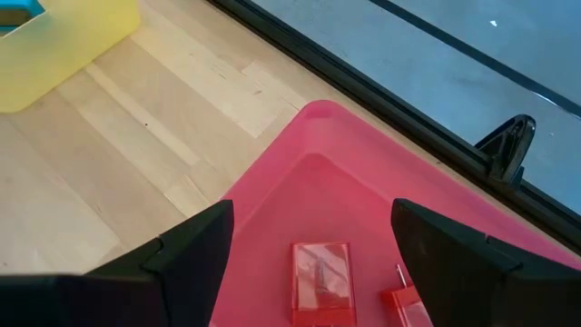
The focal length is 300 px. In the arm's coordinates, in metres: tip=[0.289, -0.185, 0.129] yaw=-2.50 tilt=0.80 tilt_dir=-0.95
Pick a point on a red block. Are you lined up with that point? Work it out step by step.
Red block: pixel (320, 279)
Where the gripper would land, going straight down: (300, 256)
Offset right in the picture ≈ 0.014 m
Offset up in the picture ≈ -0.015 m
Picture right, in the arm's axes = (cos(yaw), sin(yaw)) = (cos(-2.50), sin(-2.50)) = (-0.801, -0.598)
Picture up, in the arm's axes = (-sin(yaw), cos(yaw)) = (0.598, -0.801)
Move = offset right × picture right + offset up × picture up = 0.014 × (-0.801, -0.598) + (-0.015) × (0.598, -0.801) = (-0.020, 0.004) m
Target = tip + move = (0.289, -0.185) + (-0.020, 0.004) = (0.269, -0.181) m
Length of the move = √((-0.020)² + 0.004²) = 0.02040 m
Lined up (within 0.02 m)? 0.02040 ≥ 0.02, so no
